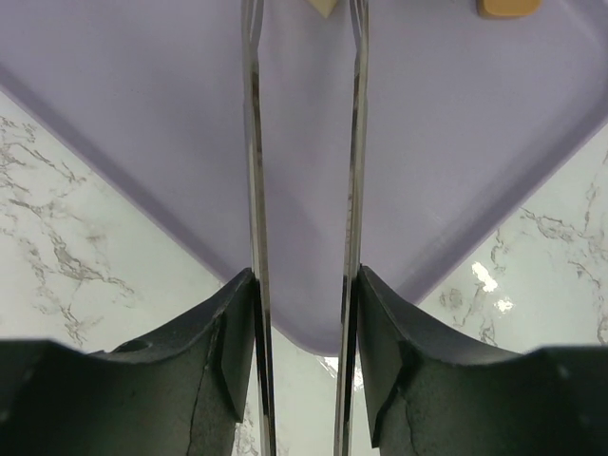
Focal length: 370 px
Going 4 cm along the direction the fingers point: short of the lilac tray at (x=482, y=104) still? (Y/N)
Y
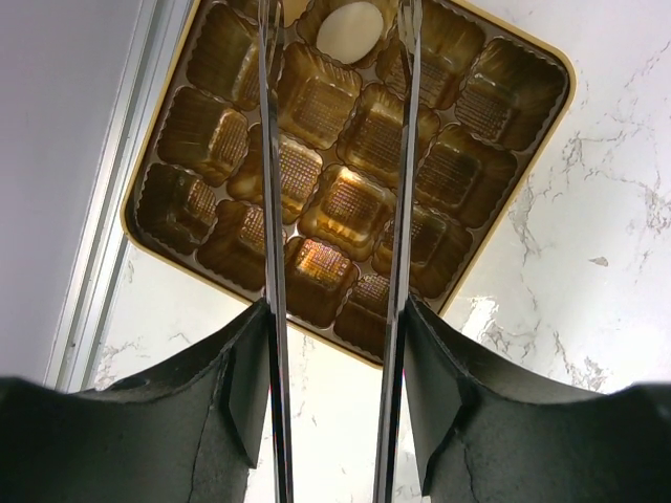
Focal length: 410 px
Going 33 cm along the direction the fingers point: short of the golden-brown compartmented box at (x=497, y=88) still? (Y/N)
N
